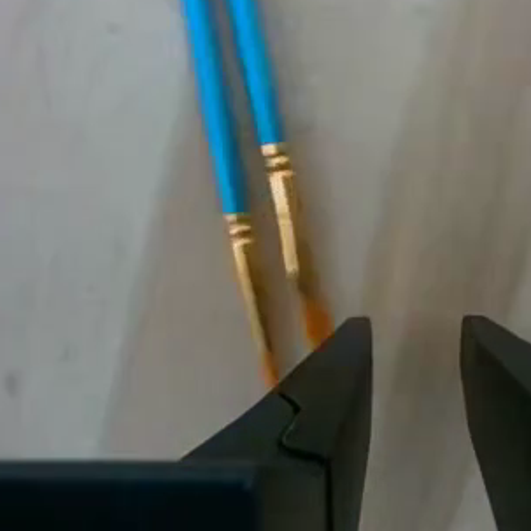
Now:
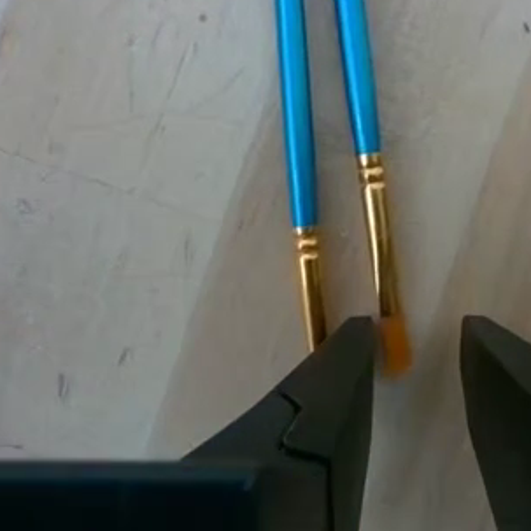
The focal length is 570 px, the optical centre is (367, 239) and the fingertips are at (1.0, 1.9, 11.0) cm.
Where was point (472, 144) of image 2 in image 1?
[380, 127]
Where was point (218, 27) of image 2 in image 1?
[127, 35]
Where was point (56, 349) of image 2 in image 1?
[2, 352]
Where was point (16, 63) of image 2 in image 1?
out of view
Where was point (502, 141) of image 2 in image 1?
[408, 123]
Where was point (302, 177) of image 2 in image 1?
[228, 168]
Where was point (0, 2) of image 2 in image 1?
out of view
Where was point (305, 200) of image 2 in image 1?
[234, 188]
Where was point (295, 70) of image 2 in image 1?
[209, 72]
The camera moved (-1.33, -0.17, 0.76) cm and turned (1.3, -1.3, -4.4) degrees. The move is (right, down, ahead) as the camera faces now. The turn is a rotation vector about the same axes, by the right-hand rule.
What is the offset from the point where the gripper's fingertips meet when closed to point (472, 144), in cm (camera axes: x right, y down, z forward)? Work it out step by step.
Same point in image 1: (380, 127)
Lens distortion: small
Without the rotation = (380, 127) rotated by (-1.3, 1.3, 4.4) degrees = (401, 142)
Disparity in x = 401 - 472 = -71 px
Pixels from centre = 401 - 367 = 34 px
Depth = (focal length * move right - pixels from centre * move ahead) / disparity = (570 * (-1.33) - 34 * 0.76) / (-71) = (-758.1 - 25.84) / (-71) = -783.94 / (-71) = 11.0 cm
Right of the camera = (x - centre x) * depth / focal length = (472 - 367) * 11.0 / 570 = 2.0 cm
Down from the camera = (y - centre y) * depth / focal length = (144 - 239) * 11.0 / 570 = -1.8 cm
Offset = (right, down, depth) - fingertips = (2.0, -1.8, 11.0) - (1.0, 1.9, 11.0) = (1.0, -3.7, 0.0) cm
Would closing now pinch that exact spot? no
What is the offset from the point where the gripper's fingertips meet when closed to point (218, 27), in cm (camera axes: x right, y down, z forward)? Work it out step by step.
Same point in image 1: (127, 35)
Lens distortion: small
Without the rotation = (127, 35) rotated by (-1.3, 1.3, 4.4) degrees = (159, 34)
Disparity in x = 159 - 218 = -59 px
Pixels from centre = 159 - 367 = -208 px
Depth = (focal length * move right - pixels from centre * move ahead) / disparity = (570 * (-1.33) - (-208) * 0.76) / (-59) = (-758.1 - (-158.08)) / (-59) = -600.02 / (-59) = 10.2 cm
Right of the camera = (x - centre x) * depth / focal length = (218 - 367) * 10.2 / 570 = -2.7 cm
Down from the camera = (y - centre y) * depth / focal length = (27 - 239) * 10.2 / 570 = -3.8 cm
Offset = (right, down, depth) - fingertips = (-2.7, -3.8, 10.2) - (1.0, 1.9, 11.0) = (-3.7, -5.7, -0.8) cm
Would closing now pinch that exact spot? no
